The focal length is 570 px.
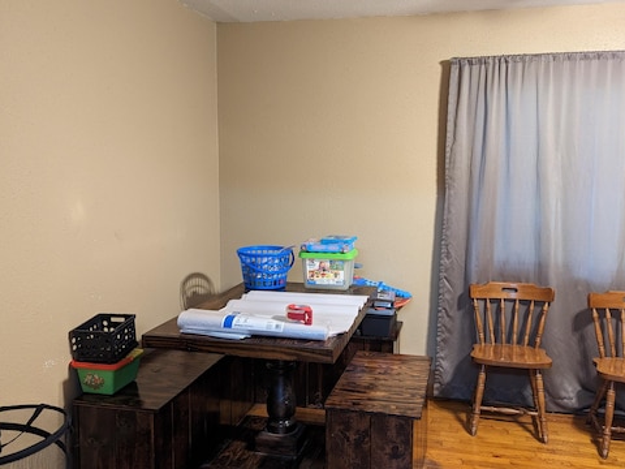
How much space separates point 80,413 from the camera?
2200 millimetres

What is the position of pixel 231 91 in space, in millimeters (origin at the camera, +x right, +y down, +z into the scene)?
(-509, -894, 3578)

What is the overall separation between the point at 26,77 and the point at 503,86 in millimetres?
2326

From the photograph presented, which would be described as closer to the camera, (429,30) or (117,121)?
(117,121)

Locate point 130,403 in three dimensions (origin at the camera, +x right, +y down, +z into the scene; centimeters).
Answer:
(-69, 64, 218)

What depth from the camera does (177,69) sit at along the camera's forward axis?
3.08m

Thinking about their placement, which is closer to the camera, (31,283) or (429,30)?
(31,283)

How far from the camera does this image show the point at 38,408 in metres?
1.74

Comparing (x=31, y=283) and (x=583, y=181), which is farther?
(x=583, y=181)

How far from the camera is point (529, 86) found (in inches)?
121

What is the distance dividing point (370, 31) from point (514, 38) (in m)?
0.82

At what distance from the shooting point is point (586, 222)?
306cm

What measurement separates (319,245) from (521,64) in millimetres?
1516

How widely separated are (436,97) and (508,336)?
4.75ft

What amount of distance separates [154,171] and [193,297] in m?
0.84

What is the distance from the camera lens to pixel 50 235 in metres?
2.13

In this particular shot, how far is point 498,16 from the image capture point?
10.3 ft

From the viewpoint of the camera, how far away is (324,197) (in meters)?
3.52

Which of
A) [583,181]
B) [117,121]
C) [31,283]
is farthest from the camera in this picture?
[583,181]

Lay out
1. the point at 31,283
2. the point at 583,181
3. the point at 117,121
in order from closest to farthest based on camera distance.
1. the point at 31,283
2. the point at 117,121
3. the point at 583,181

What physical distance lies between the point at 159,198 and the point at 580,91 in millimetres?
2278

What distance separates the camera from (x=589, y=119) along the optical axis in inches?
119

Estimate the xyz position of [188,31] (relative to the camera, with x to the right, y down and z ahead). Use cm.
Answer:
(-69, -113, 318)
